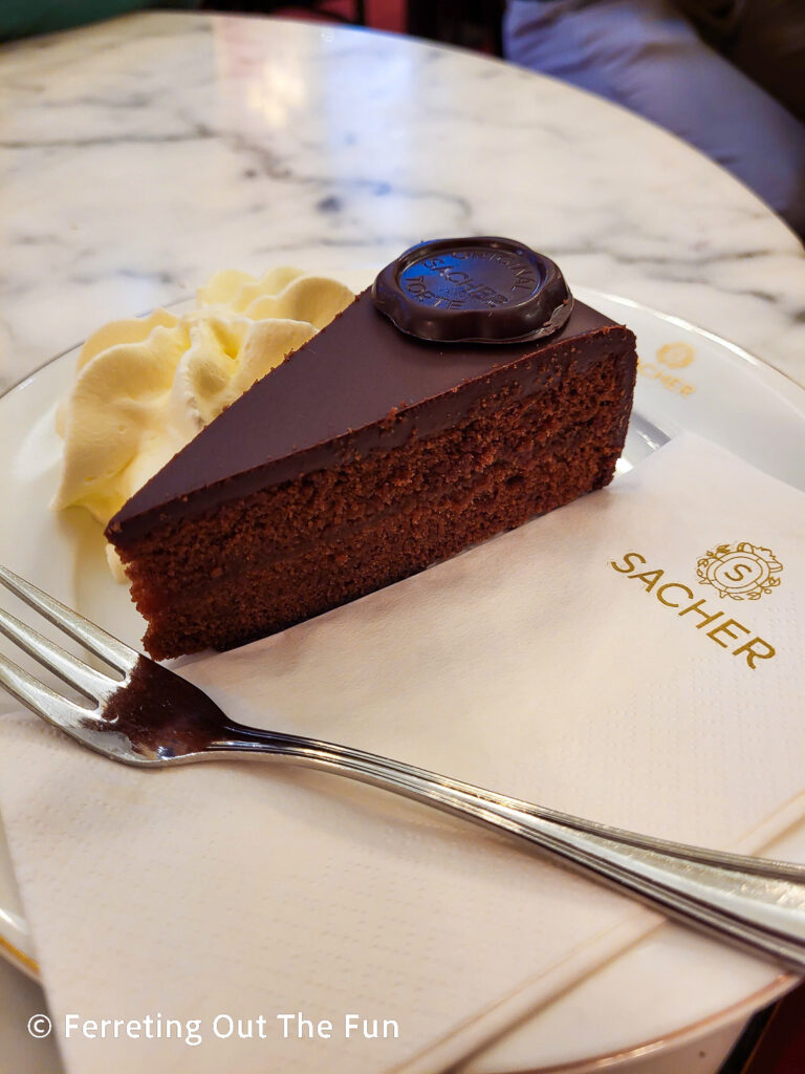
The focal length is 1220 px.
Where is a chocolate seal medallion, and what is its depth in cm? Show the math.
Location: (475, 293)
Edges: (373, 287), (571, 297)
Size in the image = sqrt((571 - 373)^2 + (297 - 287)^2) = 198 px
True size ≈ 3.6 cm
Depth = focal length * true size / size in the image = 1220 * 3.6 / 198 = 22.2 cm
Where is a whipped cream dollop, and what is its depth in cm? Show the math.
Location: (177, 378)
Edges: (52, 500), (312, 275)
Size in the image = sqrt((312 - 52)^2 + (500 - 275)^2) = 344 px
True size ≈ 6.5 cm
Depth = focal length * true size / size in the image = 1220 * 6.5 / 344 = 23.1 cm
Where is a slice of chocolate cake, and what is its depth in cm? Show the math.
Location: (382, 449)
Edges: (132, 595), (600, 316)
Size in the image = sqrt((600 - 132)^2 + (595 - 316)^2) = 545 px
True size ≈ 9.7 cm
Depth = focal length * true size / size in the image = 1220 * 9.7 / 545 = 21.7 cm
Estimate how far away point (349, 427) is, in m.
0.208
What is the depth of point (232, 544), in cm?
21.1
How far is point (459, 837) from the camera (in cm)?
17.7
